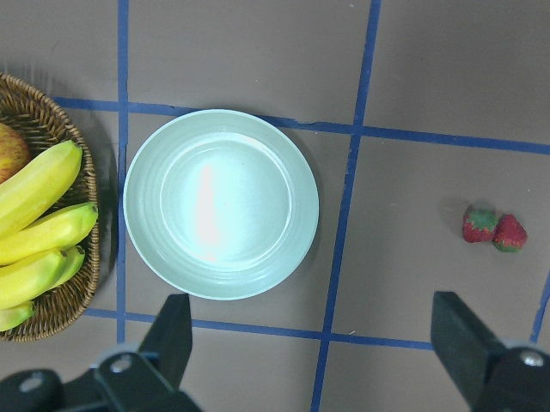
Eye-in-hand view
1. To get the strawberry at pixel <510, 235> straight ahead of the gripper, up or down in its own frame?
down
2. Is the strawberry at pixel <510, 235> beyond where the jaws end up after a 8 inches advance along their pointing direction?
Yes.
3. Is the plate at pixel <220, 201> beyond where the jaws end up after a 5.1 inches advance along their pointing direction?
Yes.
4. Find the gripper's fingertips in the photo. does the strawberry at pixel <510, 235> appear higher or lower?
Higher.
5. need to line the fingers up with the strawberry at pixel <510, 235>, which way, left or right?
right
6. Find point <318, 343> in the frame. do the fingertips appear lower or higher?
Higher.
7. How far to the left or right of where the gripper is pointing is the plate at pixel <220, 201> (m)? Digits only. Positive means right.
-0.082
